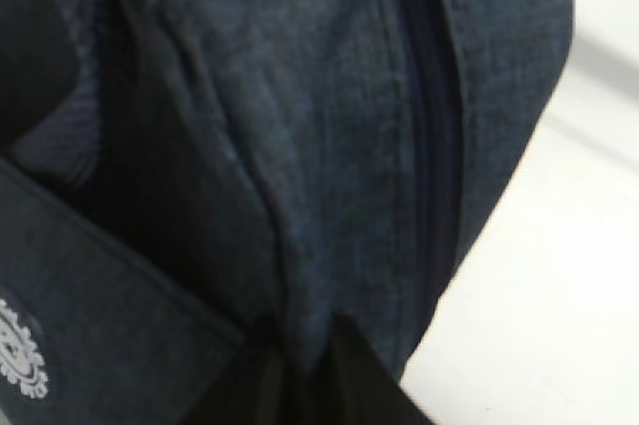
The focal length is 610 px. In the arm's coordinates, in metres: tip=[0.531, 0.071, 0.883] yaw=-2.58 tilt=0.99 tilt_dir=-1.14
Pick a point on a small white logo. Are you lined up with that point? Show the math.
Small white logo: pixel (13, 351)
Spot straight below the gripper: (304, 362)
Error right in the picture ≈ -0.067 m
Error up in the picture ≈ 0.016 m
Picture right, in the arm's axes = (cos(yaw), sin(yaw)) = (cos(-2.58), sin(-2.58)) = (-0.846, -0.533)
Picture up, in the arm's axes = (-sin(yaw), cos(yaw)) = (0.533, -0.846)
Move = error right × picture right + error up × picture up = -0.067 × (-0.846, -0.533) + 0.016 × (0.533, -0.846) = (0.065, 0.022) m
New position = tip + move = (0.531, 0.071) + (0.065, 0.022) = (0.596, 0.093) m
Distance to move = √(0.065² + 0.022²) = 0.069 m
Lined up (within 0.02 m)? 0.069 ≥ 0.02, so no
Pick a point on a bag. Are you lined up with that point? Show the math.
Bag: pixel (206, 311)
Spot straight below the gripper: (304, 362)
Error right in the picture ≈ -0.020 m
Error up in the picture ≈ 0.003 m
Picture right, in the arm's axes = (cos(yaw), sin(yaw)) = (cos(-2.58), sin(-2.58)) = (-0.846, -0.533)
Picture up, in the arm's axes = (-sin(yaw), cos(yaw)) = (0.533, -0.846)
Move = error right × picture right + error up × picture up = -0.020 × (-0.846, -0.533) + 0.003 × (0.533, -0.846) = (0.019, 0.008) m
New position = tip + move = (0.531, 0.071) + (0.019, 0.008) = (0.550, 0.079) m
Distance to move = √(0.019² + 0.008²) = 0.021 m
Lined up (within 0.02 m)? 0.021 ≥ 0.02, so no
